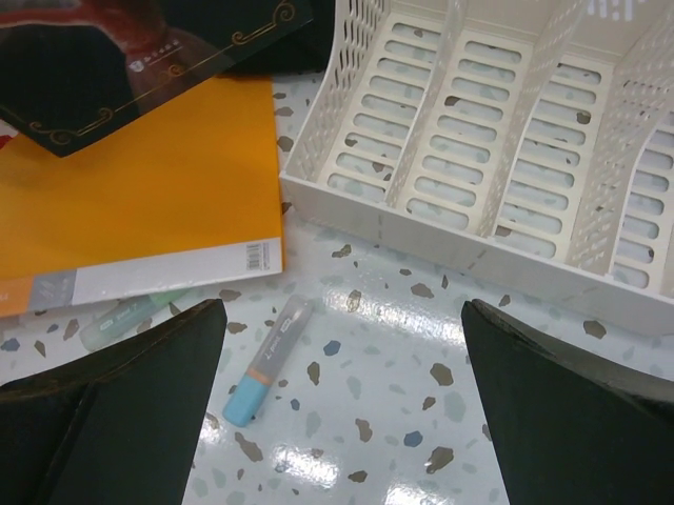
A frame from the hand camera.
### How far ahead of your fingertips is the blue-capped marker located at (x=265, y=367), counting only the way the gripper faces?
approximately 7 cm

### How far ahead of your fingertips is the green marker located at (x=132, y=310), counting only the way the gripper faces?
approximately 12 cm

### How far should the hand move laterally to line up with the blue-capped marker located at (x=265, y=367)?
7 cm to the left

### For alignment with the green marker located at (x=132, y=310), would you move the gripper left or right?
left

